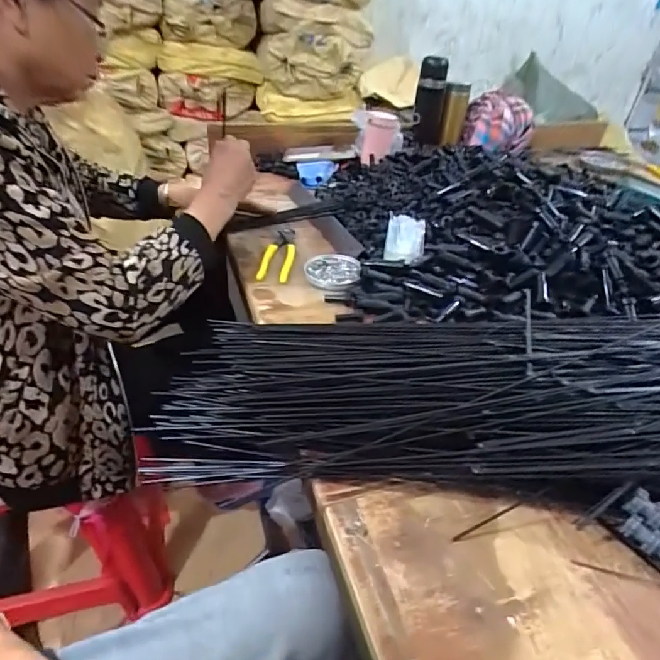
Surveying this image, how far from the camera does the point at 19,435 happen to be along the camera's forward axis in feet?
1.995

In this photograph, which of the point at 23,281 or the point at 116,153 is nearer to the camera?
the point at 23,281

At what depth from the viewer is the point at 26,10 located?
0.547 m

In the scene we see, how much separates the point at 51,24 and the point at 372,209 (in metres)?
0.527

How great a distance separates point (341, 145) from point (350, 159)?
109mm

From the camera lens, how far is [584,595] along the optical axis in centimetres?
36.5

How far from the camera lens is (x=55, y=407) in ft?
2.067

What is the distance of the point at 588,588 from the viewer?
37.0cm

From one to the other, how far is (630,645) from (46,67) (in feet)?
2.723

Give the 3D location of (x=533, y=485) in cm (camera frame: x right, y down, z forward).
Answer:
(17.7, 13.5, 40.9)

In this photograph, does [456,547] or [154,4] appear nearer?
[456,547]

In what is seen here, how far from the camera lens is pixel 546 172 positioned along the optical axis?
852mm

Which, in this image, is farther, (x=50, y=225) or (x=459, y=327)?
(x=459, y=327)

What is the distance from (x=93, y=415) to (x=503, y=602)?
1.836ft

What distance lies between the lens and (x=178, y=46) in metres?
1.806

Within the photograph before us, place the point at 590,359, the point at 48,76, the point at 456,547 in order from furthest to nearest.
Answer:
the point at 48,76 > the point at 590,359 > the point at 456,547

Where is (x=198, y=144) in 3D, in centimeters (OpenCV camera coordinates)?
(-56.9, -80.7, 204.5)

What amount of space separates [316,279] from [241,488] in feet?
1.825

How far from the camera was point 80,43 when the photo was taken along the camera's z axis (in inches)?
24.24

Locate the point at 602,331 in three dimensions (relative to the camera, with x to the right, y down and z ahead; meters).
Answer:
(0.324, 0.002, 0.560)

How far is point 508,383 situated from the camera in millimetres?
459

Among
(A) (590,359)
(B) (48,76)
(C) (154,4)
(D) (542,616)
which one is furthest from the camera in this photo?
(C) (154,4)

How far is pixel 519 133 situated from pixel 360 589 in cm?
111.1
